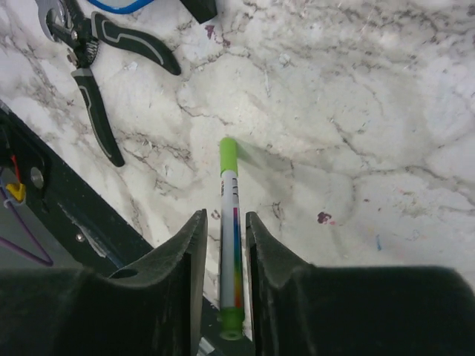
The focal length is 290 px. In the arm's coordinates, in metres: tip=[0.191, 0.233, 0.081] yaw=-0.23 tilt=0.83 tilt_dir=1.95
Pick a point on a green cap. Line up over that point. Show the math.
Green cap: pixel (228, 146)
Going straight down, the gripper lands at: (231, 216)
Gap right in the picture ≈ -0.036 m
Gap up in the picture ≈ 0.030 m
Picture right, in the arm's axes = (cos(yaw), sin(yaw)) = (cos(-0.23), sin(-0.23)) = (0.974, -0.228)
Picture up, in the arm's axes = (-sin(yaw), cos(yaw)) = (0.228, 0.974)
Move = gap right × picture right + gap up × picture up = -0.036 × (0.974, -0.228) + 0.030 × (0.228, 0.974) = (-0.028, 0.037) m
Target = tip + move = (0.191, 0.233) + (-0.028, 0.037) = (0.163, 0.270) m
Length of the move = √((-0.028)² + 0.037²) = 0.046 m
Lined up before the move (within 0.02 m)? 0.046 ≥ 0.02, so no
